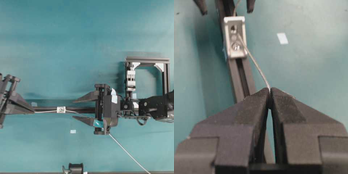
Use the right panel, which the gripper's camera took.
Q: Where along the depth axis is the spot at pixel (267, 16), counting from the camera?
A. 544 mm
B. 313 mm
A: B.
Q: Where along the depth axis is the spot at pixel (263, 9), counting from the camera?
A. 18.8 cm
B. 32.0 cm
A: B.
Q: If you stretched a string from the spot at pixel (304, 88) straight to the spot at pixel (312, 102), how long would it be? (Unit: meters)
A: 0.018 m.
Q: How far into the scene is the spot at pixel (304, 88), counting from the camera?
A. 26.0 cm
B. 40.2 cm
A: A.
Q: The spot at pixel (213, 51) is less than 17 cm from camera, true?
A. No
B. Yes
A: A.
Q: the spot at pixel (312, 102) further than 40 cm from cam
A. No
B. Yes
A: A.
